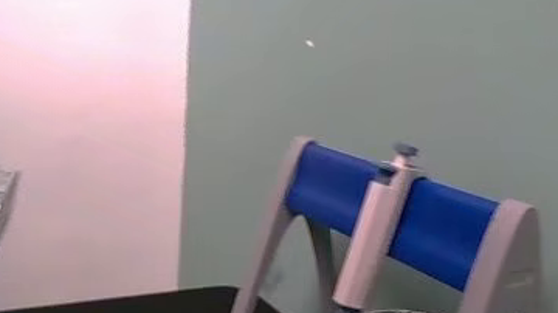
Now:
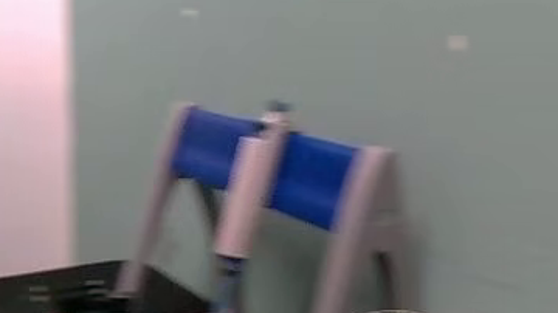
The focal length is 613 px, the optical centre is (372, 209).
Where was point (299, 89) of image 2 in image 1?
[421, 127]
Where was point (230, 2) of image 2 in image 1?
[351, 36]
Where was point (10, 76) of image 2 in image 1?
[134, 103]
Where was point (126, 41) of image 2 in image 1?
[244, 71]
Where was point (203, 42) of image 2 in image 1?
[322, 76]
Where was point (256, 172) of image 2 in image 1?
[378, 219]
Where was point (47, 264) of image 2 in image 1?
[155, 284]
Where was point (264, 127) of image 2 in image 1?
[389, 171]
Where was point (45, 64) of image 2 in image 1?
[167, 92]
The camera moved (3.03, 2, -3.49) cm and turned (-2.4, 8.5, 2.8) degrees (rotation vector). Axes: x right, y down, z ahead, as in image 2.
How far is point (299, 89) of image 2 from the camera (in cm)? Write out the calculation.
Same point in image 1: (421, 127)
Lens distortion: small
Corrected for the turn = (421, 127) rotated by (2.4, -8.5, -2.8) degrees = (325, 101)
Parallax in x = 325 − 299 = 26 px
Pixels from centre = 325 − 372 = -47 px
Depth = (focal length × move right − pixels from centre × move ahead) / parallax = (613 × 3.03 − (-47) × (-3.49)) / 26 = (1857.39 − 164.03) / 26 = 1693.36 / 26 = 65.1 cm
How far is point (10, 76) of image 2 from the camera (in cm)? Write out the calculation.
Same point in image 1: (134, 103)
Lens distortion: small
Corrected for the turn = (134, 103) rotated by (2.4, -8.5, -2.8) degrees = (13, 82)
Parallax in y = 82 − 76 = 6 px, too small to triangulate
Estimated depth ≈ 99.4 cm
